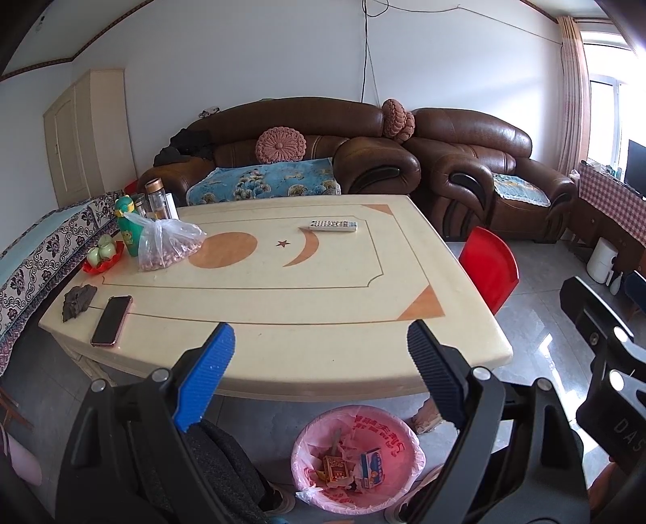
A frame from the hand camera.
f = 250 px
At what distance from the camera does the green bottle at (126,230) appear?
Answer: Roughly 0.598 meters from the viewpoint.
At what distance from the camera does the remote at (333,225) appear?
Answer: Roughly 0.717 meters from the viewpoint.
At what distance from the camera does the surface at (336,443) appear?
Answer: Roughly 0.504 meters from the viewpoint.
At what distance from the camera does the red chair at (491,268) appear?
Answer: Roughly 0.618 meters from the viewpoint.
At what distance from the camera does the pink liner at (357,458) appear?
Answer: Roughly 0.478 meters from the viewpoint.
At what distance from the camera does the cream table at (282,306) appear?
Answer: Roughly 0.475 meters from the viewpoint.
